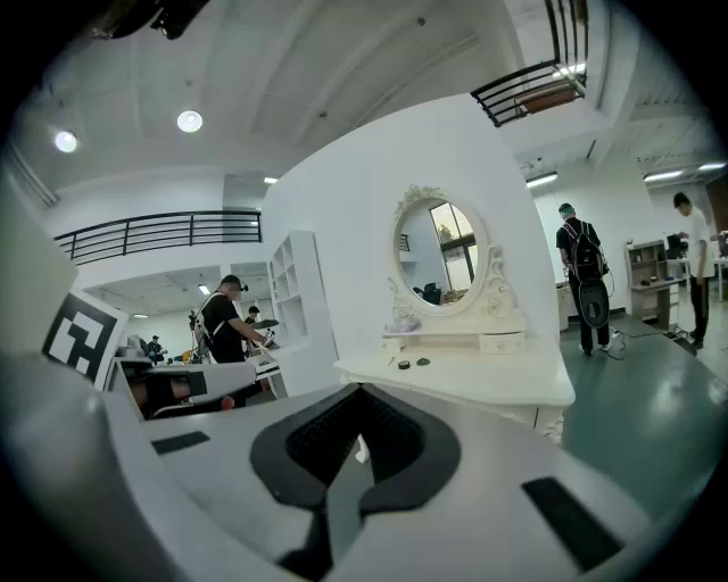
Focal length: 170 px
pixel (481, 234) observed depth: 0.64 meters
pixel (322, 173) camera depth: 1.44 meters
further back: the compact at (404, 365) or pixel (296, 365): Pixel (296, 365)
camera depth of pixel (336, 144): 1.24 meters
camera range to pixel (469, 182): 0.63 meters
